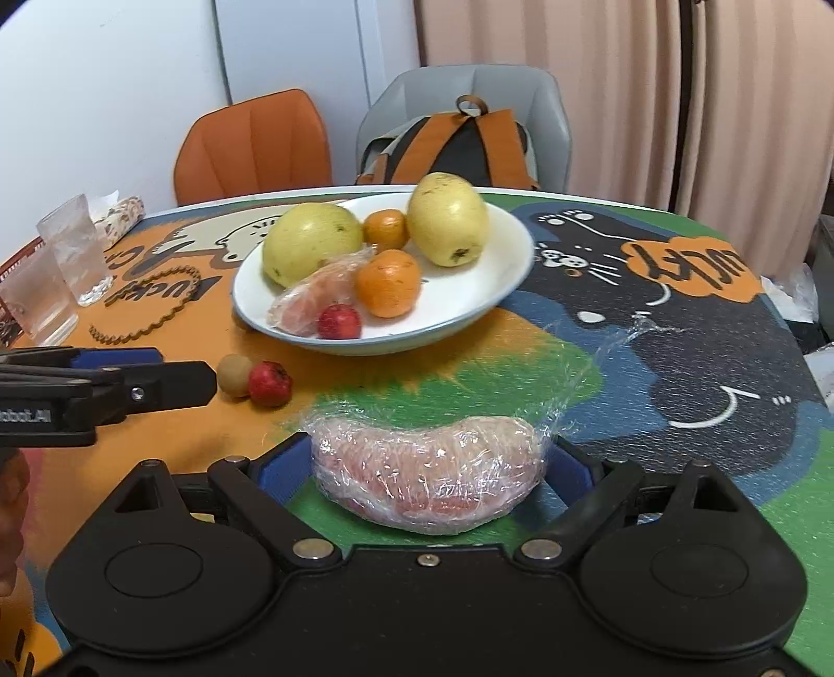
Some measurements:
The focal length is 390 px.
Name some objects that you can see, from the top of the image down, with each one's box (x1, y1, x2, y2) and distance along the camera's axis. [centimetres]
beige curtain: [418, 0, 680, 209]; 99.4 cm
gray chair: [357, 65, 571, 193]; 64.6 cm
orange chair: [174, 89, 332, 206]; 93.3 cm
orange and black backpack: [357, 95, 538, 190]; 65.3 cm
yellow-green pear: [407, 172, 489, 267]; 25.5 cm
white bowl: [232, 192, 534, 356]; 25.9 cm
yellow-green pear: [262, 203, 363, 287]; 24.4 cm
orange tangerine: [363, 209, 409, 252]; 29.0 cm
orange tangerine: [355, 249, 422, 318]; 22.6 cm
brown longan fruit: [216, 354, 254, 398]; 20.3 cm

